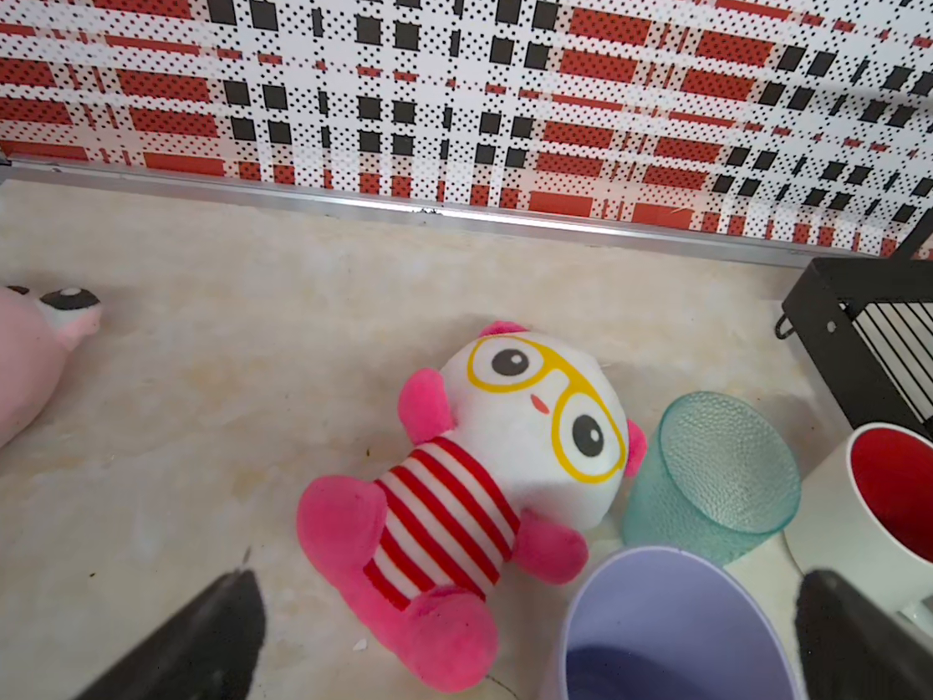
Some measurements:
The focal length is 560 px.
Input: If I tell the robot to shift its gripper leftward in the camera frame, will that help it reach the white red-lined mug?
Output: no
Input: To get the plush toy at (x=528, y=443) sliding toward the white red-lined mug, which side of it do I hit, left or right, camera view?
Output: left
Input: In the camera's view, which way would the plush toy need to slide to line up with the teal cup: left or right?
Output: right
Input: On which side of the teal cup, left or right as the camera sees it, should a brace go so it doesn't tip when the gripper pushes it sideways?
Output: right
